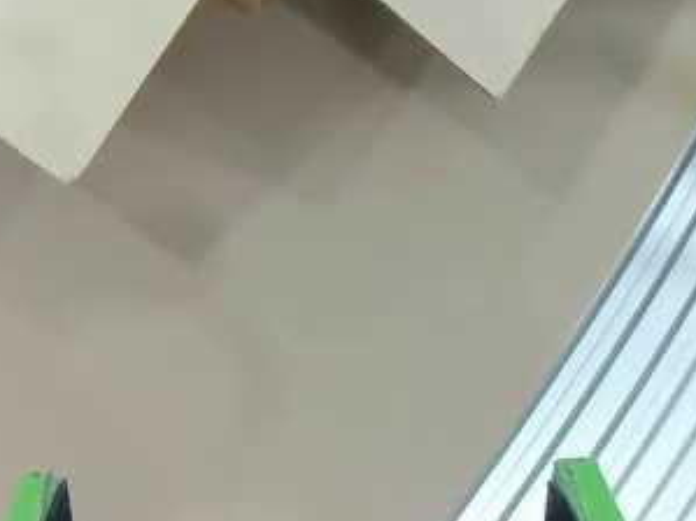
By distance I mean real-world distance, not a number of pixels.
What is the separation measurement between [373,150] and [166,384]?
0.152m

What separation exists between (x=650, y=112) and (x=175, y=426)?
0.296 m

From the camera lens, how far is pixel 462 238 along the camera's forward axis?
415 mm

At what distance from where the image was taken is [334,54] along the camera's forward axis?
41.4cm

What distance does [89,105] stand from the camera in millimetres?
318

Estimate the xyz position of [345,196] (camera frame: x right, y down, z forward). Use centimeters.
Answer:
(-0.1, -3.1, 40.9)

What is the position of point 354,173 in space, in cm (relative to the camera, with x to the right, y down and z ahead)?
(0.4, -4.2, 41.0)

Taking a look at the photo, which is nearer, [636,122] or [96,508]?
[96,508]

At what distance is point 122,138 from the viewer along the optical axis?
0.396 m

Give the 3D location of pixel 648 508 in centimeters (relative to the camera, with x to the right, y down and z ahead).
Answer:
(21.7, 17.7, 56.3)

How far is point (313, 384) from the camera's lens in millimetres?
399

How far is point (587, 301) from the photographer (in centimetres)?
42.1

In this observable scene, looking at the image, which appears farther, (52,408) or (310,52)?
(310,52)

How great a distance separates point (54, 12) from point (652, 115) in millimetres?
308

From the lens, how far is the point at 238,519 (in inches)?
15.27

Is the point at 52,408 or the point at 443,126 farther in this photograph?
the point at 443,126

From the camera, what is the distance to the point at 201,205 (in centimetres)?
39.9

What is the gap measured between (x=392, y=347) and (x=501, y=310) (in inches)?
2.29

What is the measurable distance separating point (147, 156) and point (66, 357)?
10.4 centimetres

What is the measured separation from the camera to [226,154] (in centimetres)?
40.2

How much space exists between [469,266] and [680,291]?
0.250 meters
